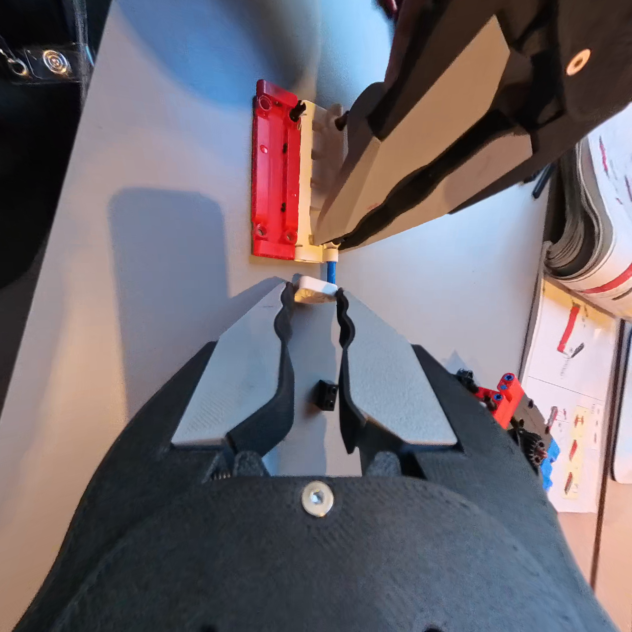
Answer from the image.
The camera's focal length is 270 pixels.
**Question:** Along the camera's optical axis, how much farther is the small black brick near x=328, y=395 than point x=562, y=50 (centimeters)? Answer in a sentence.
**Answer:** The distance from the camera to the small black brick near x=328, y=395 minus the distance to point x=562, y=50 comes out to 7.3cm.

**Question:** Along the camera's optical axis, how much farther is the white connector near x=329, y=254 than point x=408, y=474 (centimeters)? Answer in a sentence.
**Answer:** The distance from the camera to the white connector near x=329, y=254 minus the distance to point x=408, y=474 comes out to 8.8cm.

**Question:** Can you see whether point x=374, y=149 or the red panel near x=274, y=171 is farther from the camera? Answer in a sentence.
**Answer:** Ranking point x=374, y=149 and the red panel near x=274, y=171 by depth, the farther comes out as the red panel near x=274, y=171.

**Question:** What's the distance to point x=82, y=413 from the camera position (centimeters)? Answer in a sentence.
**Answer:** In camera coordinates, point x=82, y=413 has a depth of 11.3cm.

